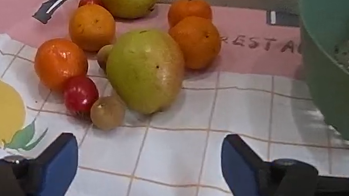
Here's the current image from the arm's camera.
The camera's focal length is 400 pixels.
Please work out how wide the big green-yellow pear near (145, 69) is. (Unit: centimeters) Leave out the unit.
6.4
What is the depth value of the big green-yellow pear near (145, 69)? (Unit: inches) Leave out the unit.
12.1
